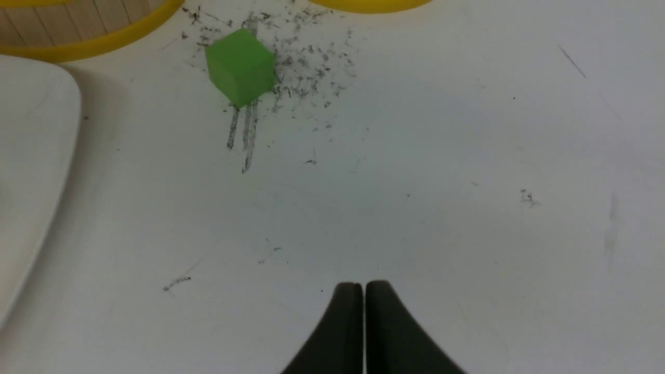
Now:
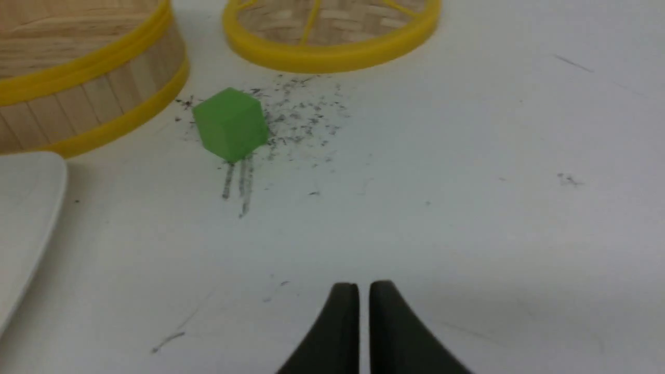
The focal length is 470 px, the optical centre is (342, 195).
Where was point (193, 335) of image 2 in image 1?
[196, 283]
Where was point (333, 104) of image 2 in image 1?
[341, 56]
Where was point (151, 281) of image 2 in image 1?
[160, 225]
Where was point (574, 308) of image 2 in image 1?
[494, 315]
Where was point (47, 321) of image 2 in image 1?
[67, 247]
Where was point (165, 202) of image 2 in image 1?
[172, 140]
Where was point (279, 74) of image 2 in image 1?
[292, 0]
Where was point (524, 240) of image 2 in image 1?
[475, 247]
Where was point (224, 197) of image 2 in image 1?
[229, 147]
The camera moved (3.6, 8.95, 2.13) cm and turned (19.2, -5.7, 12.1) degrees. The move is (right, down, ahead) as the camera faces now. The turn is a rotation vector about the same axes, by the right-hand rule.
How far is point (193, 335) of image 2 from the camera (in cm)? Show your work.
Match in image 1: (196, 283)
Lens distortion: small
Corrected for the turn = (196, 283) rotated by (-19.2, 5.7, -12.1) degrees = (271, 487)
Disparity in y = 487 - 335 = 152 px
Pixels from centre = 487 - 195 = 292 px
Depth = (focal length × move down - pixels from centre × move ahead) / disparity = (470 × 8.95 - 292 × 2.13) / 152 = (4206.5 - 621.96) / 152 = 3584.54 / 152 = 23.6 cm
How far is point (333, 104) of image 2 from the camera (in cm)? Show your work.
Match in image 1: (341, 56)
Lens distortion: small
Corrected for the turn = (341, 56) rotated by (-19.2, 5.7, -12.1) degrees = (375, 214)
Disparity in y = 214 - 104 = 110 px
Pixels from centre = 214 - 195 = 19 px
Depth = (focal length × move down - pixels from centre × move ahead) / disparity = (470 × 8.95 - 19 × 2.13) / 110 = (4206.5 - 40.47) / 110 = 4166.03 / 110 = 37.9 cm
